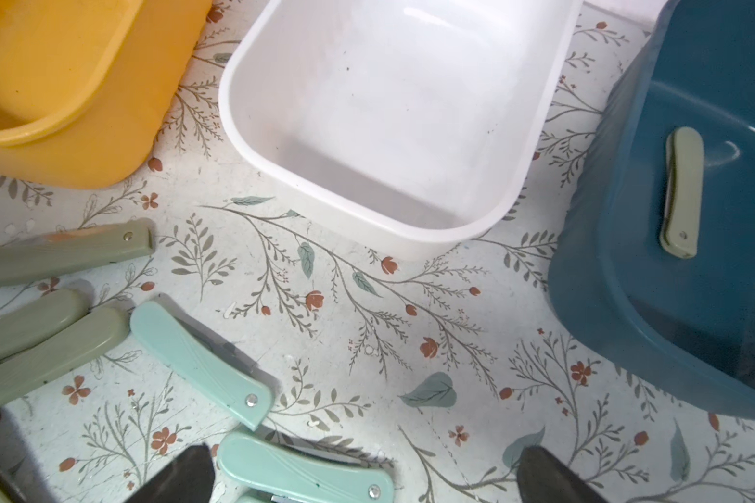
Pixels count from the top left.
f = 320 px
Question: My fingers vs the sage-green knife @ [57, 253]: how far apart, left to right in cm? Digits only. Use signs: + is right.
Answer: -19.0

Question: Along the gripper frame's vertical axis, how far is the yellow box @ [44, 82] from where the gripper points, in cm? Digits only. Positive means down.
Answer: -10.5

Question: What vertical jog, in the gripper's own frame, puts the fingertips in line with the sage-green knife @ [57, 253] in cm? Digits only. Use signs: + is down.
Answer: -1.5

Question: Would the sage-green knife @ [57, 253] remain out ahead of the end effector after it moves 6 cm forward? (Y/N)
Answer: Y

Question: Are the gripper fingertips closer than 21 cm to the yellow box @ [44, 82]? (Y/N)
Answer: N

